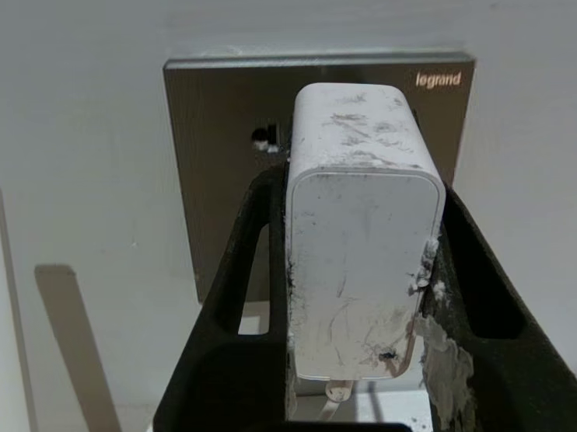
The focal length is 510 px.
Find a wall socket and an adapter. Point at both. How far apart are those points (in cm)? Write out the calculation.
Wall socket: at (211, 153), depth ≈ 15.6 cm
Adapter: at (361, 230), depth ≈ 10.7 cm
Gap in the image plane ≈ 4.6 cm
Depth gap = 15.6 - 10.7 = 4.9 cm
Straight-line distance = √(gap in the image plane² + depth gap²) = √(4.6² + 4.9²) = 6.7 cm
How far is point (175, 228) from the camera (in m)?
0.179
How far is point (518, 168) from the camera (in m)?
0.176
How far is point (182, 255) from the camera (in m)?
0.185
